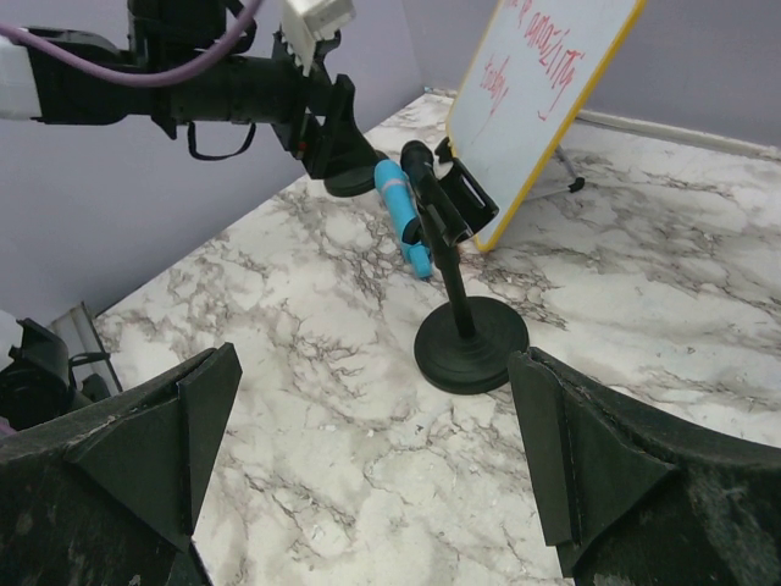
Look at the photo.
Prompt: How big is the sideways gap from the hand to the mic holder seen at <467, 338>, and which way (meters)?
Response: Right by 0.077 meters.

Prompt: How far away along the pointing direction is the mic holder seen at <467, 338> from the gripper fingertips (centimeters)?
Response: 18.4 centimeters.

